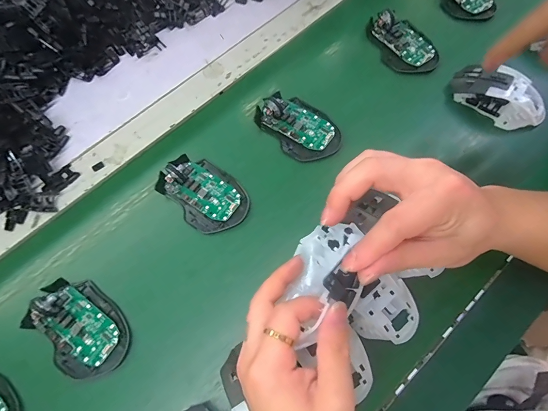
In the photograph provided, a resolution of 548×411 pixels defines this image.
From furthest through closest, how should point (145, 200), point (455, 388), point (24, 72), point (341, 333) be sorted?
point (24, 72) > point (145, 200) > point (455, 388) > point (341, 333)

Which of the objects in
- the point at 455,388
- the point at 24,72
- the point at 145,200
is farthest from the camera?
the point at 24,72

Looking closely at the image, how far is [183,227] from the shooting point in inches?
14.93

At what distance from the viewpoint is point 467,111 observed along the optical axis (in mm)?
399

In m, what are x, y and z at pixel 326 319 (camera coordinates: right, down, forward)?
(0.038, 0.081, 0.221)

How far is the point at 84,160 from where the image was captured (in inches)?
16.83

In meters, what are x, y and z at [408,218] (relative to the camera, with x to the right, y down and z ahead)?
(0.088, 0.009, 0.199)

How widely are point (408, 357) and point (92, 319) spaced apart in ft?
1.13

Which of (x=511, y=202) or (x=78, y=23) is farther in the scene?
(x=78, y=23)

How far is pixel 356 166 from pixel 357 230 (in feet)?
0.21

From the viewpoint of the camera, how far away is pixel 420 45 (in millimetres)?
429

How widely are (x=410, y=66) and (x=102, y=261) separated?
0.47m

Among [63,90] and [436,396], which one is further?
[63,90]

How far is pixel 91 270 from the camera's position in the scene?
1.223 feet

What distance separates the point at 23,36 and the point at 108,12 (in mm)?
115

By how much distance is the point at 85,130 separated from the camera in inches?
17.64

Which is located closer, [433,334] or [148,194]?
[433,334]

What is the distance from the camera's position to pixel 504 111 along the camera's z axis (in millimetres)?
369

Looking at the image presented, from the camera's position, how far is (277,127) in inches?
15.99

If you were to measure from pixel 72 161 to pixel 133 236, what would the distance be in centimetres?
14.0

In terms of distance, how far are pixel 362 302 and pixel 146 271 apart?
242 millimetres

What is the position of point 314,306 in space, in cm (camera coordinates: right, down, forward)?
(3.1, 7.6, 23.7)

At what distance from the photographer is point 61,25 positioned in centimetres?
47.1
